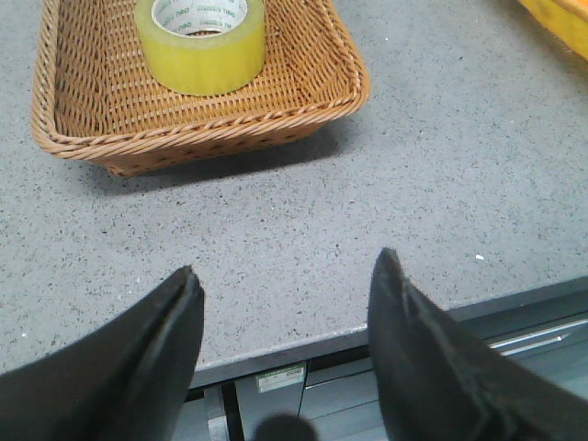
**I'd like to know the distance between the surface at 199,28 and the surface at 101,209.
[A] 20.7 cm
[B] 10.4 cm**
[A]

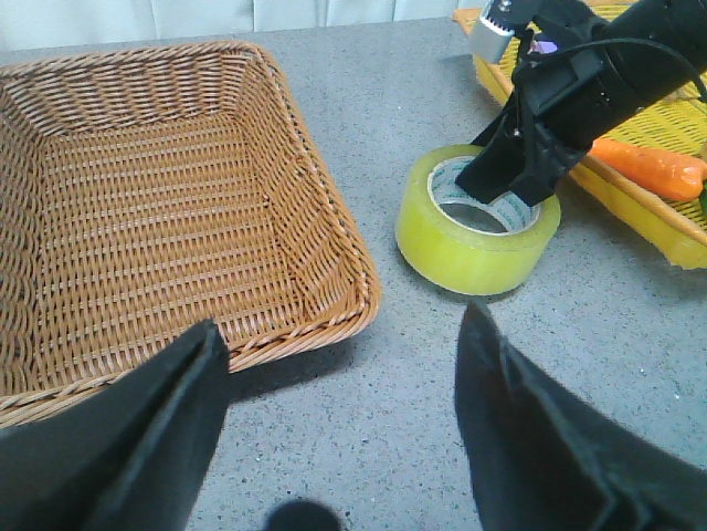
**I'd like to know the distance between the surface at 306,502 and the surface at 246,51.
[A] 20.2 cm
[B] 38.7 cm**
[B]

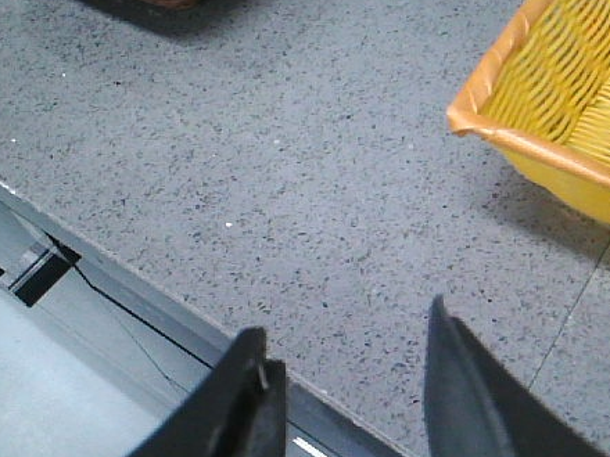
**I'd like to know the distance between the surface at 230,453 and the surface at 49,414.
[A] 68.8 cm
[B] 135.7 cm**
[B]

